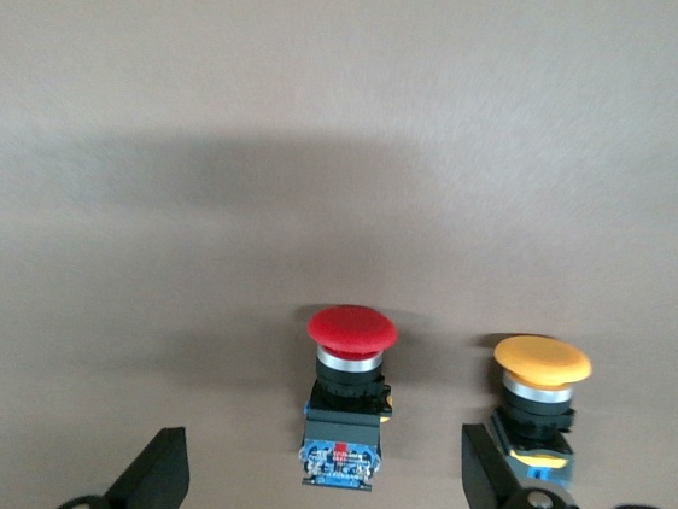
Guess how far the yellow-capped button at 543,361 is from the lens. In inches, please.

7.5 inches

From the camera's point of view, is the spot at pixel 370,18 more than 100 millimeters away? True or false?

true

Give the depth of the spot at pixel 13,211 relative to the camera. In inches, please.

8.8 inches

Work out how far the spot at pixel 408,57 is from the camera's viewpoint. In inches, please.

7.7 inches

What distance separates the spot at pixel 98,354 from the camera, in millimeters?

235 millimeters

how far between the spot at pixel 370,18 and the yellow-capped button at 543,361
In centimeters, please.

15.9 centimeters

